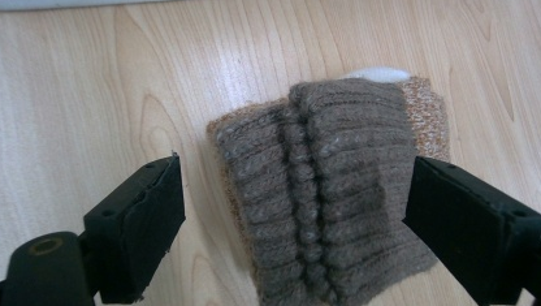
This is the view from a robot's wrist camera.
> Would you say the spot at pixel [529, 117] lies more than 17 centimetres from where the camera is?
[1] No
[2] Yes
[2] Yes
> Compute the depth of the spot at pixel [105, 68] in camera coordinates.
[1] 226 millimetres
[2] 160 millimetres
[2] 160 millimetres
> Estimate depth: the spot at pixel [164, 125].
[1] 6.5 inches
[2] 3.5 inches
[1] 6.5 inches
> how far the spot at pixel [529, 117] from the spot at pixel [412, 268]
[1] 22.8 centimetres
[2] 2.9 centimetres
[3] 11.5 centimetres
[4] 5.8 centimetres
[1] 22.8 centimetres
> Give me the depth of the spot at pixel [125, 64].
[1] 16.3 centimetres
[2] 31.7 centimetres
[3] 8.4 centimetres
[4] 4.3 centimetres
[1] 16.3 centimetres
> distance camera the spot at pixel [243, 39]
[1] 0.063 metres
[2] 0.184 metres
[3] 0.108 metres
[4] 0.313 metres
[2] 0.184 metres
